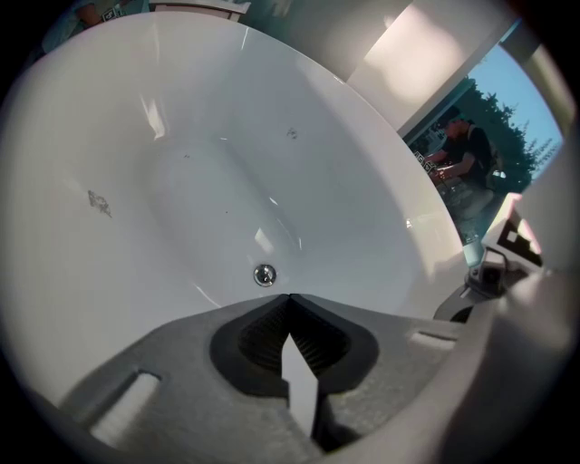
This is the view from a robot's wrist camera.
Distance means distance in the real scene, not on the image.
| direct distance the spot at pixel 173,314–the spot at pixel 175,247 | 185 millimetres |
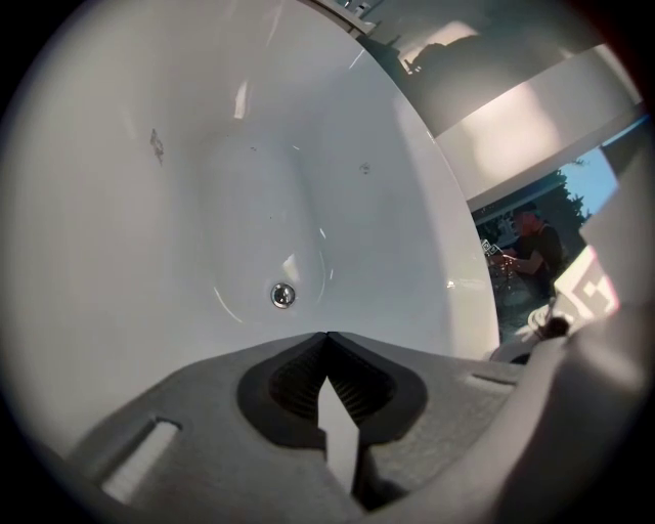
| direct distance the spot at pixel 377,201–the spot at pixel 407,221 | 105 millimetres |
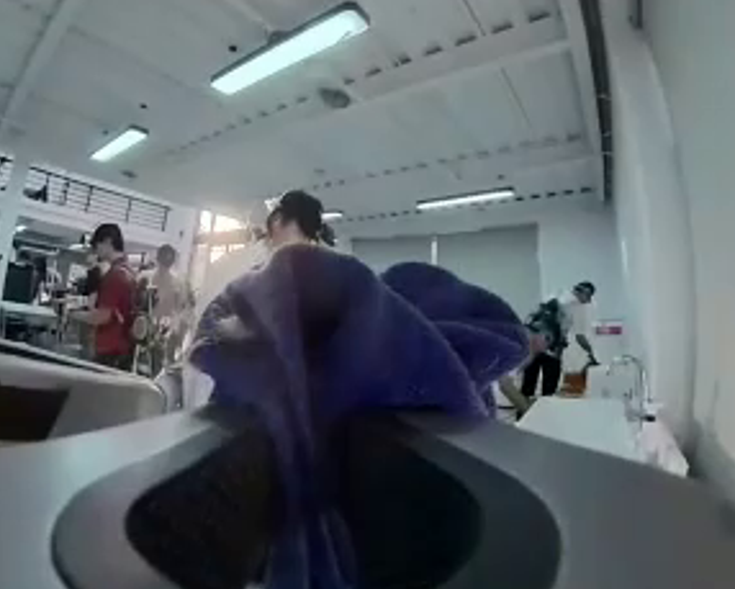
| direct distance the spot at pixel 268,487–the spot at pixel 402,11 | 2697 millimetres |
